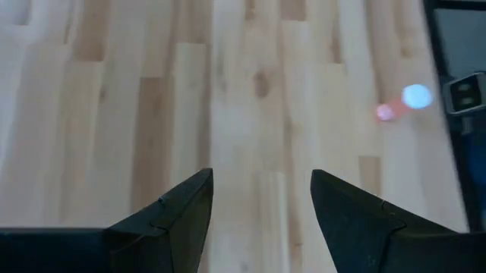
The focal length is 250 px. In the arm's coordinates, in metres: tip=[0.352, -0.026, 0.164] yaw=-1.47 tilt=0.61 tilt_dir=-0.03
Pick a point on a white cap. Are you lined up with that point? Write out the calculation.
White cap: pixel (418, 98)
Where the gripper would land, going straight down: (239, 194)
Error right in the image ≈ 0.189 m
Error up in the image ≈ 0.100 m
Image right, in the arm's axes = (cos(yaw), sin(yaw)) = (cos(-1.47), sin(-1.47)) = (0.101, -0.995)
Image up, in the arm's axes = (-sin(yaw), cos(yaw)) = (0.995, 0.101)
Move = error right × image right + error up × image up = 0.189 × (0.101, -0.995) + 0.100 × (0.995, 0.101) = (0.119, -0.178) m
Goal = tip + move = (0.352, -0.026) + (0.119, -0.178) = (0.471, -0.204) m
Length of the move = √(0.119² + (-0.178)²) = 0.214 m
Lined up (within 0.02 m)? 0.214 ≥ 0.02, so no
